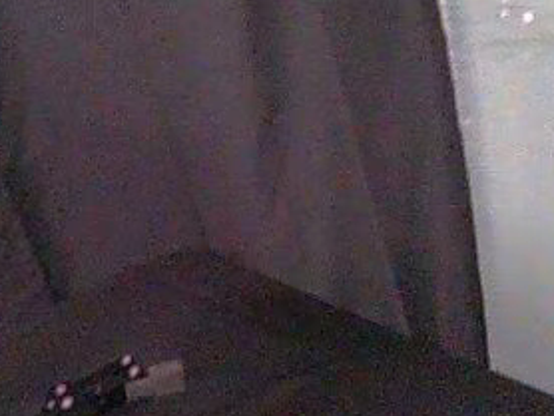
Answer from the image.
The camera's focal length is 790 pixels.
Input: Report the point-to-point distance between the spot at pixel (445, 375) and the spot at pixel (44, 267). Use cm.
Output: Close to 45.3 cm.
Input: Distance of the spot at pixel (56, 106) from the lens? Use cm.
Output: Roughly 79.1 cm from the viewpoint.
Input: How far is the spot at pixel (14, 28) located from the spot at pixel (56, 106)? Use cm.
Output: Around 8.7 cm, point to point.
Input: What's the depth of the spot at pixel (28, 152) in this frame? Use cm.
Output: That's 78.9 cm.
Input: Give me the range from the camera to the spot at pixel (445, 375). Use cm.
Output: I'd say 59.0 cm.
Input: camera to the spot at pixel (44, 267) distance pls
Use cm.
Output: Depth: 83.5 cm.
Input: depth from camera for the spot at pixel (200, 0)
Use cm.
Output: It's 82.0 cm away.
